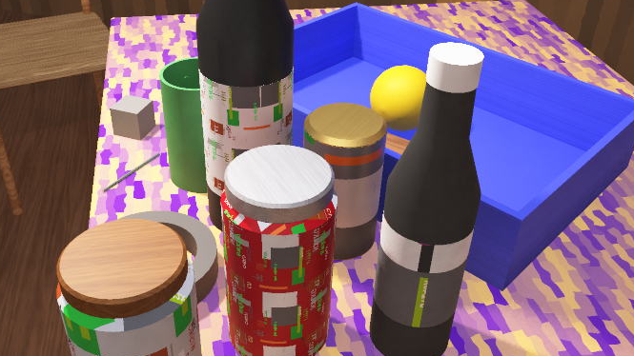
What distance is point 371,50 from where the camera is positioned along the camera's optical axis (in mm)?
879

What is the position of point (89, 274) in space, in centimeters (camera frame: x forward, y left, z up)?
(37.3, 12.8, -5.4)

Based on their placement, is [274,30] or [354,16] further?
[354,16]

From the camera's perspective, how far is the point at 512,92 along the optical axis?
0.761 metres

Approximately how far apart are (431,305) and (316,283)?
8.0 cm

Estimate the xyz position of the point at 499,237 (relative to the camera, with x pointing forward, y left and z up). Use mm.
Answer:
(530, -144, -47)

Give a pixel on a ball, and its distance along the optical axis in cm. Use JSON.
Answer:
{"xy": [398, 96], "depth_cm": 70.2}

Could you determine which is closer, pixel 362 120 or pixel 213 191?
pixel 362 120

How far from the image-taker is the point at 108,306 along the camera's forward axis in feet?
1.176

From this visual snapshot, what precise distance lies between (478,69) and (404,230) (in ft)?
0.364

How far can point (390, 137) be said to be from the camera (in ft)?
2.163

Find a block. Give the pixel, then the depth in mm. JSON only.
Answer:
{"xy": [132, 117], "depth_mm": 704}

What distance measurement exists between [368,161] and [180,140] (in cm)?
19.3

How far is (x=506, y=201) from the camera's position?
2.128ft

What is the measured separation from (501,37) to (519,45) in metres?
0.033

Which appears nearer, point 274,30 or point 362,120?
point 274,30

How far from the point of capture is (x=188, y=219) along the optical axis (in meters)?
0.574

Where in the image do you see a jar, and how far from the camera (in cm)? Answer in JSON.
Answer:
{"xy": [132, 321], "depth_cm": 36.8}

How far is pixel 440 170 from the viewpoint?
1.307 feet

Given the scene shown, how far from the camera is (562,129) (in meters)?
0.737
